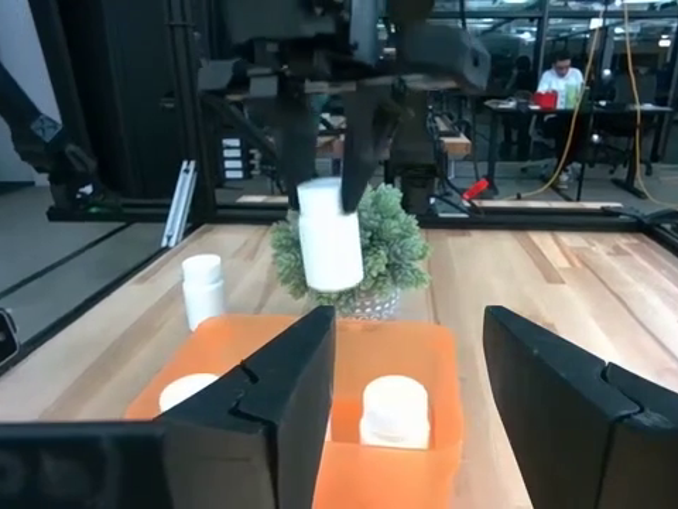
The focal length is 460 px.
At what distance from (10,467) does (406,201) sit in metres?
0.723

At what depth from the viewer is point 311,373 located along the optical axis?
8.0 cm

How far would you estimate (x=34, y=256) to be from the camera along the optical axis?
3.175 metres

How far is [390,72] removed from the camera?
0.262 metres

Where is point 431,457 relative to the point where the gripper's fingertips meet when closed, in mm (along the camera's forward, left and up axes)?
(117, -27, -82)

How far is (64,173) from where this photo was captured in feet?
2.666

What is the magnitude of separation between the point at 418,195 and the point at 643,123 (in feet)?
11.915

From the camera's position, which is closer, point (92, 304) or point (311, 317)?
point (311, 317)

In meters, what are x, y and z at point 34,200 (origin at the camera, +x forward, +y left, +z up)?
(4.515, 2.837, 0.510)

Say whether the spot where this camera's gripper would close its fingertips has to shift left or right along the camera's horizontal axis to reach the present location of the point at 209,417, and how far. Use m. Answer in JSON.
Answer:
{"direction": "left", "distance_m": 0.036}

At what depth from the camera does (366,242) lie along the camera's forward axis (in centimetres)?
39.9

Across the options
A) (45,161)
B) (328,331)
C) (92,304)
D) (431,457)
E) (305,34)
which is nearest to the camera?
(328,331)

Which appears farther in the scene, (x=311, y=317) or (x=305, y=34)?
(x=305, y=34)

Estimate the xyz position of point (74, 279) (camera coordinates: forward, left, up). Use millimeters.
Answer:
(2804, 1539, -145)

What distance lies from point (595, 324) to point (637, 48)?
4.019m

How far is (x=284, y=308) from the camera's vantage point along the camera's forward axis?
50.7 cm

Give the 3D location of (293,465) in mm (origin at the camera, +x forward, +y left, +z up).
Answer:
(71, 7, -32)

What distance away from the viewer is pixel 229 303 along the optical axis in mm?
528

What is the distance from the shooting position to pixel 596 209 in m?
0.772

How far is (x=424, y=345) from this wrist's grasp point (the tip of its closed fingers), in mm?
240

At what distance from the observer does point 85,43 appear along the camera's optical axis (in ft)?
10.359

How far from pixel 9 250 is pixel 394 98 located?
12.425ft

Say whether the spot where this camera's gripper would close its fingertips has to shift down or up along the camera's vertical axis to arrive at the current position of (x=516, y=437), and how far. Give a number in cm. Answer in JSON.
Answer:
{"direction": "down", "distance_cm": 1.7}

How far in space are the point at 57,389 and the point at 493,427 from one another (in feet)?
1.142

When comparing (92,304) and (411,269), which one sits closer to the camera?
(411,269)

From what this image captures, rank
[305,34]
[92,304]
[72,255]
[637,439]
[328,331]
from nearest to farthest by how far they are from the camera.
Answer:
[637,439] → [328,331] → [305,34] → [92,304] → [72,255]

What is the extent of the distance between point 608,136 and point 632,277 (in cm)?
345.1
